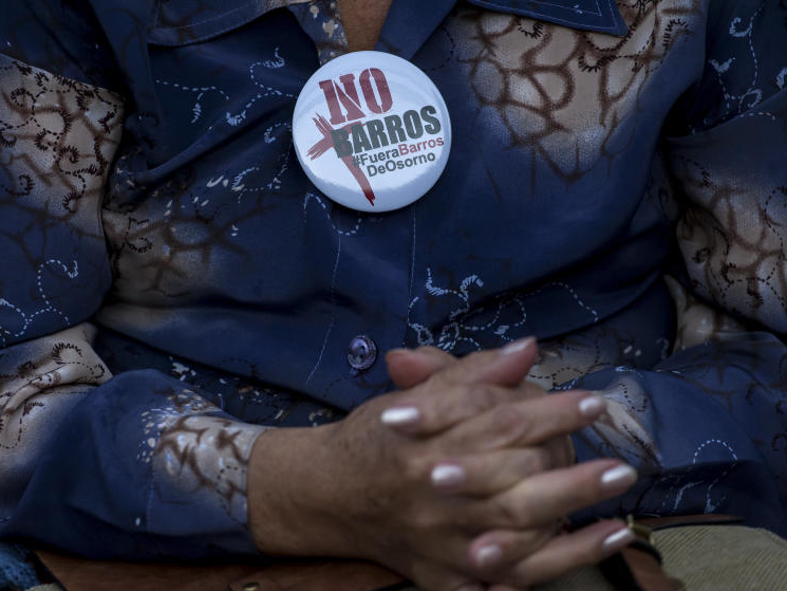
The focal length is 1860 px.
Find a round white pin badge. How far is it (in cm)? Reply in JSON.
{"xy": [372, 130], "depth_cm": 66.3}
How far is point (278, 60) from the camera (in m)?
0.691
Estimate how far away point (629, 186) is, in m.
0.680
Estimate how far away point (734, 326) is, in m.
0.712
